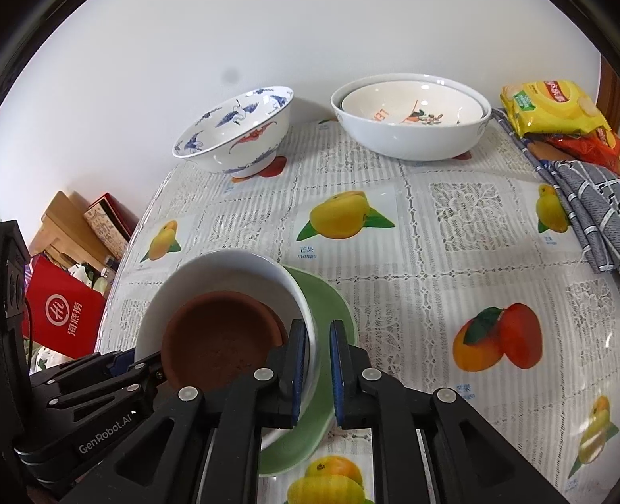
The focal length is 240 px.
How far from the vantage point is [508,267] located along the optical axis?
6.25 inches

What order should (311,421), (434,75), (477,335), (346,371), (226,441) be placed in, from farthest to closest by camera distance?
(434,75) → (477,335) → (311,421) → (346,371) → (226,441)

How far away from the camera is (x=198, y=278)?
144 millimetres

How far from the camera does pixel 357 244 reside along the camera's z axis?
0.212 m

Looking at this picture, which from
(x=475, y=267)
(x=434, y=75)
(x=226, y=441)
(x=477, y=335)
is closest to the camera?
(x=226, y=441)

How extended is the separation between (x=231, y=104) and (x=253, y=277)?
342 mm

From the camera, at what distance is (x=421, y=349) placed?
14.9 cm

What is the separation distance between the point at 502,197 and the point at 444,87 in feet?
0.618

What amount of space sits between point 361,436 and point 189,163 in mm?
495

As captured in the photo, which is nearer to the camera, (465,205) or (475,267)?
(475,267)

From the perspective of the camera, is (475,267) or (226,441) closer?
(226,441)

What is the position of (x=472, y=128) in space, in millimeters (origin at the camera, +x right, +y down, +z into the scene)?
(153, -122, 175)

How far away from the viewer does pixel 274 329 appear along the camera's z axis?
119 millimetres

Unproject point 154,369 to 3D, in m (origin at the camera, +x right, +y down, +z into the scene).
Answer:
(-0.089, 0.064, 0.106)

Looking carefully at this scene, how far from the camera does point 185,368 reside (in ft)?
0.365

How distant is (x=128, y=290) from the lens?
0.270 m

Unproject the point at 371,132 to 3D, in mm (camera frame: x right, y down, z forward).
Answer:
(60, -120, 217)

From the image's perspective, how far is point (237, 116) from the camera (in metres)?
0.351

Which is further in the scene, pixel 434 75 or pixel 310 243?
pixel 434 75

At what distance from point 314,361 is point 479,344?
12.9 cm

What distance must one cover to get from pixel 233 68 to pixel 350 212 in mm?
325

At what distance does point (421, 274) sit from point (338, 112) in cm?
18.5

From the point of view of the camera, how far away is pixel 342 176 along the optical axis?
27.0 cm
